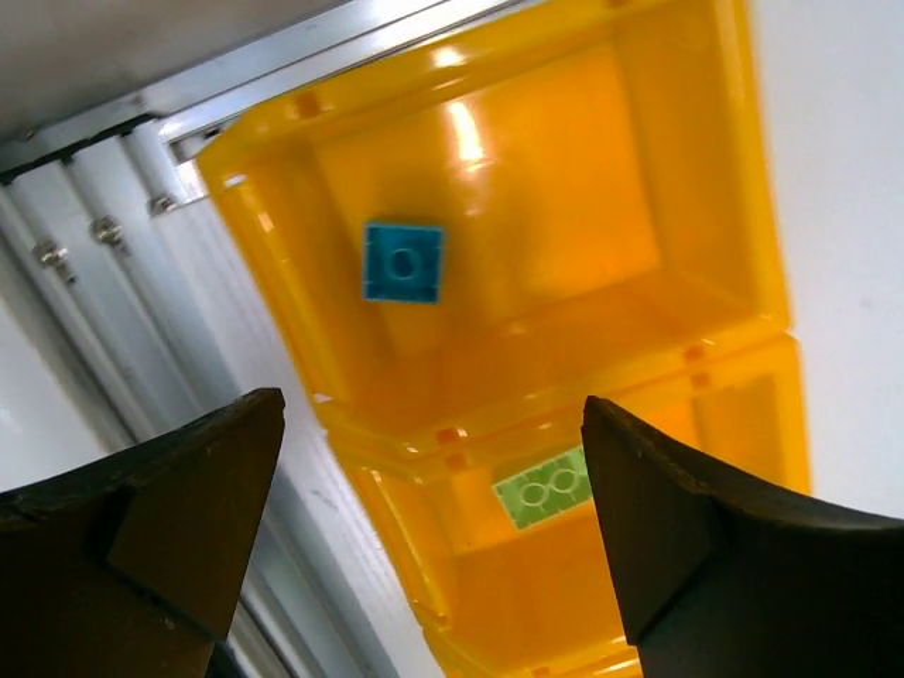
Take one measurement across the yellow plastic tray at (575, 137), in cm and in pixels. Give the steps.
Actual span: about 17.4 cm
Opposite edges: (271, 307), (758, 135)
Apparent span = sqrt((758 - 271)^2 + (307 - 135)^2) = 516 px
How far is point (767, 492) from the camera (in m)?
0.082
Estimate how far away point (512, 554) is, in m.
0.291
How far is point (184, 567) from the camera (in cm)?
9.7
